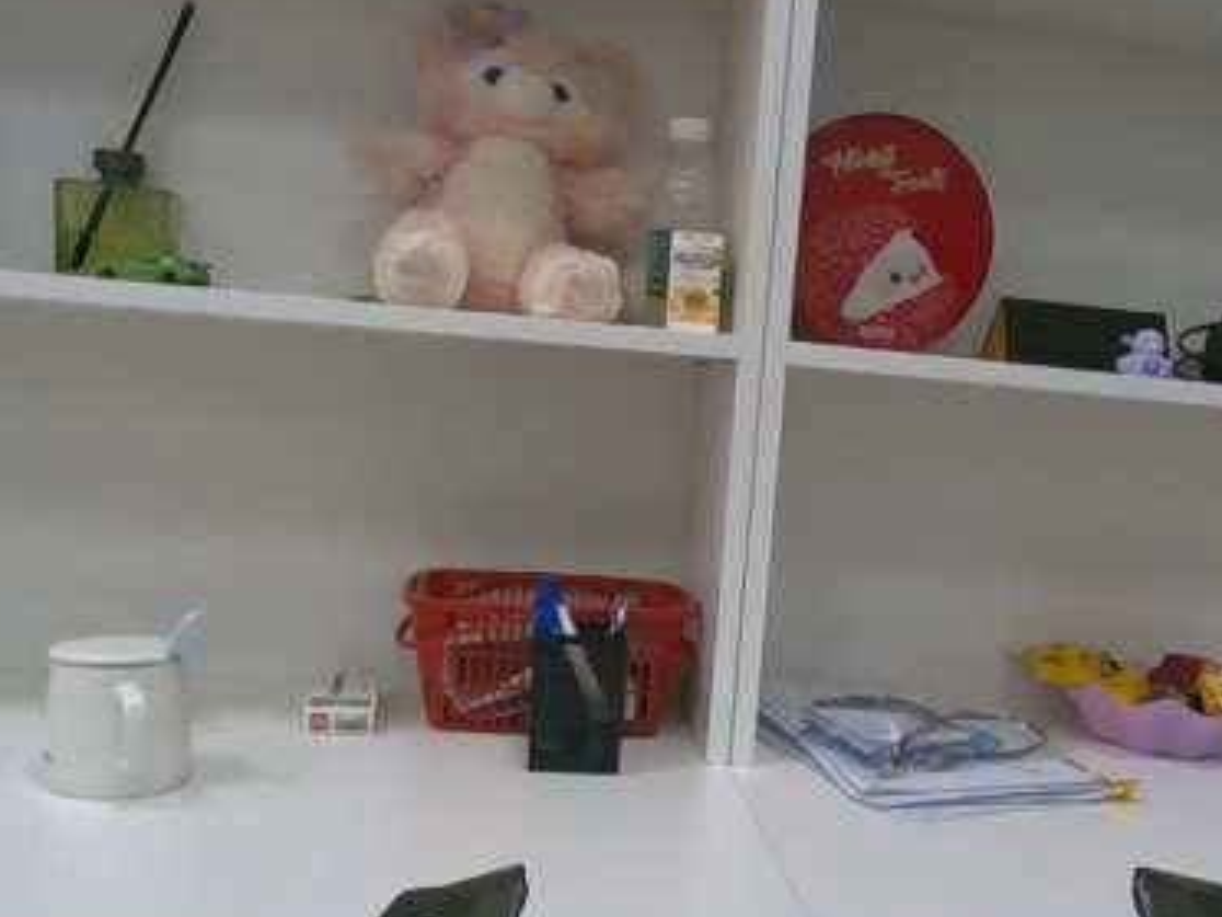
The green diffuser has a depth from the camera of 108.0 centimetres.
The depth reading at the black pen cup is 98.7 centimetres.
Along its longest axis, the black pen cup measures 11.6 centimetres.
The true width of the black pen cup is 7.0 centimetres.
